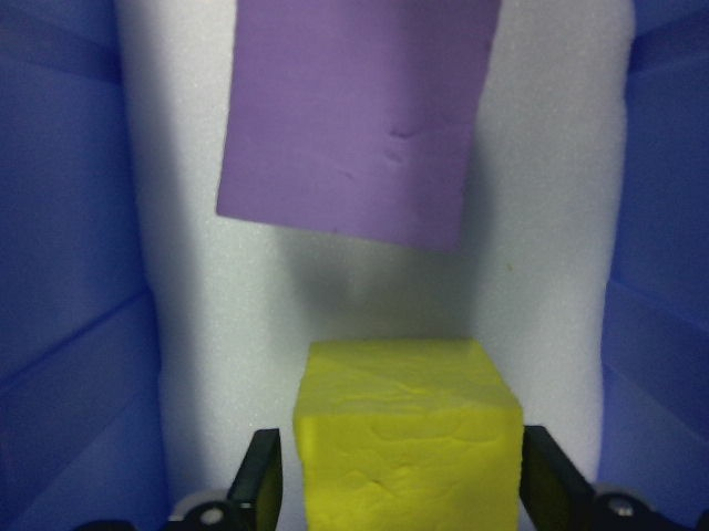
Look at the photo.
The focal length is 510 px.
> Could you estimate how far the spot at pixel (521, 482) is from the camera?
Depth: 0.142 m.
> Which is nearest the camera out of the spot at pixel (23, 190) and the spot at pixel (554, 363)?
Pretty sure it's the spot at pixel (23, 190).
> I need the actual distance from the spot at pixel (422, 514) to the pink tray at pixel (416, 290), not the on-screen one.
There isn't a pink tray in this view.
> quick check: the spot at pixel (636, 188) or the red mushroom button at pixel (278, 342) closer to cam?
No red mushroom button in view, so I can't say.
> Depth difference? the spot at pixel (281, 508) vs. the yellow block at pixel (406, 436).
Roughly 0.068 m farther from the camera.
